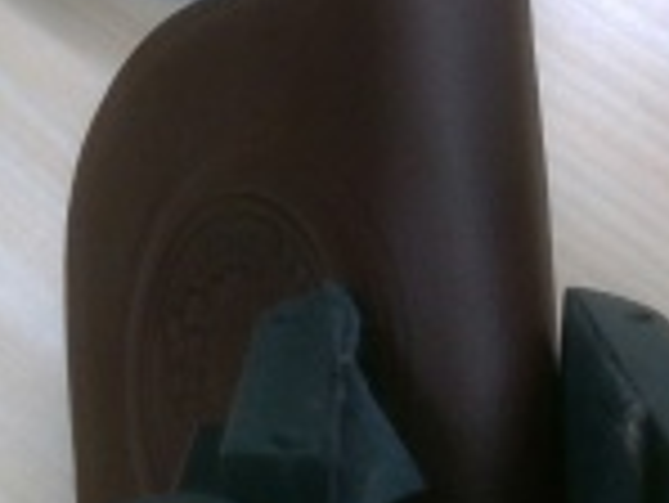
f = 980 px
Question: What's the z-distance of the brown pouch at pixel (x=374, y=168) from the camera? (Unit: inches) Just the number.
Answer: 4.1

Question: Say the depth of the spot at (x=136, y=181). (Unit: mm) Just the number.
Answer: 162

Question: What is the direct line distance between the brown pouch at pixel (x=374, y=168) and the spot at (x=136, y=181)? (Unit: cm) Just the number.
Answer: 6.9

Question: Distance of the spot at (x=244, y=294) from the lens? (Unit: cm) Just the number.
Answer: 13.0

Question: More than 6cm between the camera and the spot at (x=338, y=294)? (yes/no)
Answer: yes

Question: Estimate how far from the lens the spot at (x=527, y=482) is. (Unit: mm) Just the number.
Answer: 93

